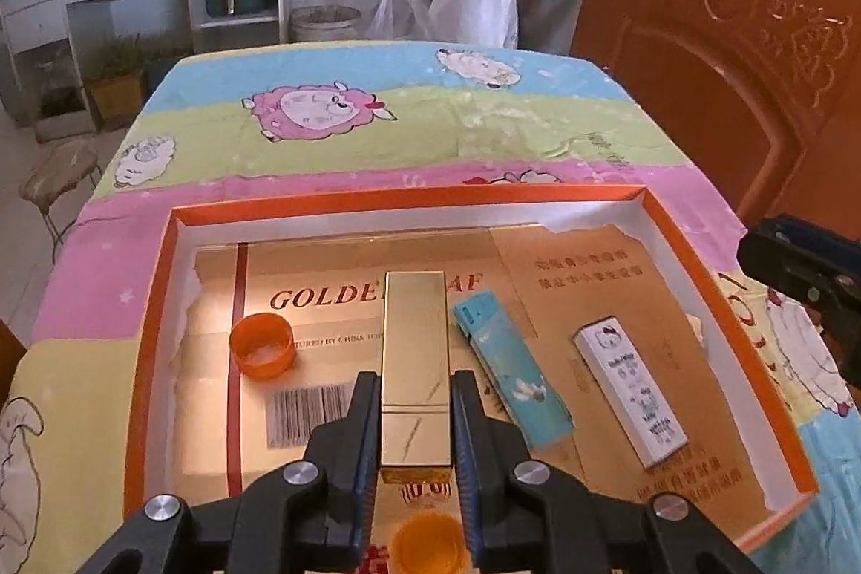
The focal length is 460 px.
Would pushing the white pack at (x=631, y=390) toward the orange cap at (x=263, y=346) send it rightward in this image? No.
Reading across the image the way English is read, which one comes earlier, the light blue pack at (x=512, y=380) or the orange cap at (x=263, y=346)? The orange cap.
